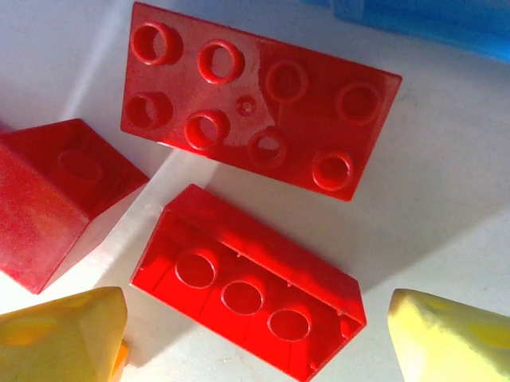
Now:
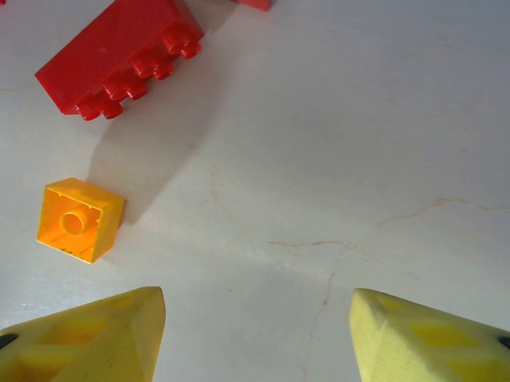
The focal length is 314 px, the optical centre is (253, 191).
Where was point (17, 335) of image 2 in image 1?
on the gripper
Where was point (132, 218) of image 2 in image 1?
[139, 361]
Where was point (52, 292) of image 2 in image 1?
out of view
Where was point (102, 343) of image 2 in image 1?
on the gripper
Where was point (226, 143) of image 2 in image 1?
hidden
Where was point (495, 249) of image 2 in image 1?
out of view
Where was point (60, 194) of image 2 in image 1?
hidden
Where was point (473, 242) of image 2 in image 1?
out of view
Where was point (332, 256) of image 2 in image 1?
out of view
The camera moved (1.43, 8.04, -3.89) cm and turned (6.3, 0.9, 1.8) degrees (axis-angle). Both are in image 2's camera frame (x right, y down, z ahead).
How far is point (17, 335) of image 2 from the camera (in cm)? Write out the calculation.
Same point in image 1: it moves with the camera, so can't triangulate
Depth ~ 6.4 cm
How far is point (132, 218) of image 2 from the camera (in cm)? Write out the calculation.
Same point in image 1: (139, 361)
Lens distortion: small
Without the rotation = (139, 361) rotated by (-6.3, -0.9, -1.8) degrees = (131, 414)
Parallax in y = 414 - 218 = 196 px
Pixels from centre = 414 - 191 = 223 px
Depth = (focal length * move down - pixels from centre * move ahead) / parallax = (314 * 8.04 - 223 * (-3.89)) / 196 = (2524.56 - (-867.47)) / 196 = 3392.03 / 196 = 17.3 cm
